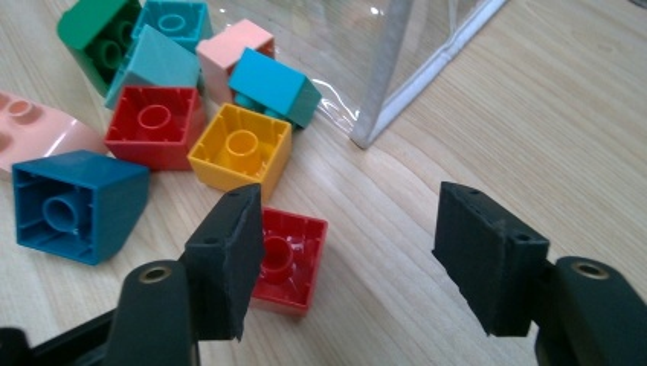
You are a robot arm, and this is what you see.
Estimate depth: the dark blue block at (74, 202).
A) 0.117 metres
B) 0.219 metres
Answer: A
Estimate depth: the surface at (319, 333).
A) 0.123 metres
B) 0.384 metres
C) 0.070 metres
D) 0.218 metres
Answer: A
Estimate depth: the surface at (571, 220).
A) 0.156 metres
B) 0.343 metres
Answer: A
